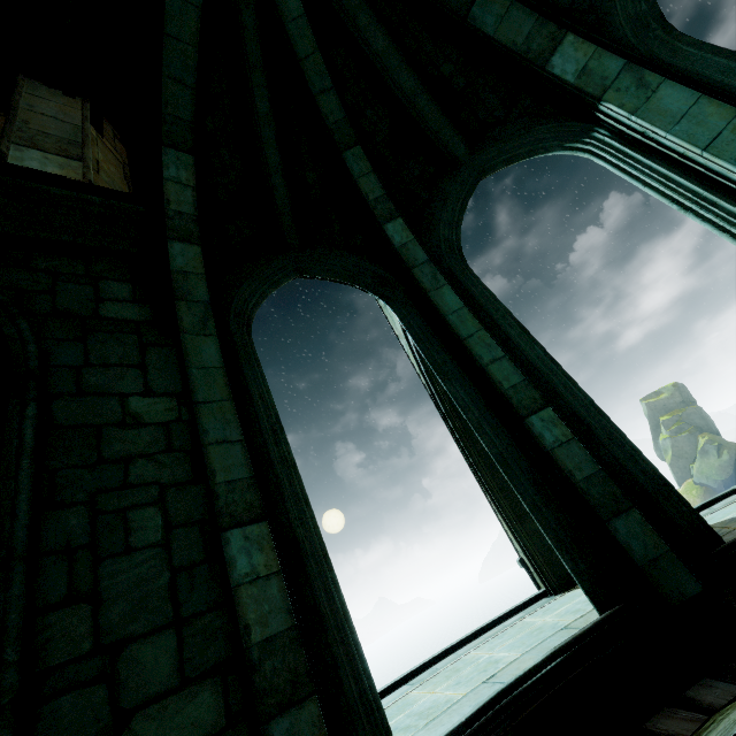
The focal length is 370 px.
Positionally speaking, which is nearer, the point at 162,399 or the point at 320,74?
the point at 162,399

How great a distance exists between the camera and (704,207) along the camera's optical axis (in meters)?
4.14

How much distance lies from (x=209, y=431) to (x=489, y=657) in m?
4.28

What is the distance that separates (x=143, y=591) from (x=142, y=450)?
1.07 m

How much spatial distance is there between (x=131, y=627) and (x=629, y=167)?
22.3 feet

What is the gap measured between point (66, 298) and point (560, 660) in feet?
18.4

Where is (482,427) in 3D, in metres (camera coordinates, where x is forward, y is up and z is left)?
(4.46, -0.72, -1.39)

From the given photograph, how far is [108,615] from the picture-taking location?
2.26 m

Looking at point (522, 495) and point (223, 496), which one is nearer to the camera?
point (223, 496)

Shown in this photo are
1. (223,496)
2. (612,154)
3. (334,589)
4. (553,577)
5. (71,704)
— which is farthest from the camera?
(553,577)

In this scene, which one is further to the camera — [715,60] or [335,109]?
[335,109]

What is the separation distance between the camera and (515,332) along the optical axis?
495cm

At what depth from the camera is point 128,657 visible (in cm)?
218

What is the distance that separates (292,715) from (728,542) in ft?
13.2

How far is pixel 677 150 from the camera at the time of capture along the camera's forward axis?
4.11 m

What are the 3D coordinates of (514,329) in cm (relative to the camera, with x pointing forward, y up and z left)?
(497, 52, -198)

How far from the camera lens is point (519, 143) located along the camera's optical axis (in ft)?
18.5

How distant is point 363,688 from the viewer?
2.83 metres

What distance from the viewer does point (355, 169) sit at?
5688 millimetres

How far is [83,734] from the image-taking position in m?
1.91

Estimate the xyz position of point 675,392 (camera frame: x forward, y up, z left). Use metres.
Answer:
(60.22, -4.05, -50.34)

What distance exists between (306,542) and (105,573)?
1531 mm

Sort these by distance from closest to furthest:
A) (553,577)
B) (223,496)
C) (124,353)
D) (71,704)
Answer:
(71,704)
(223,496)
(124,353)
(553,577)
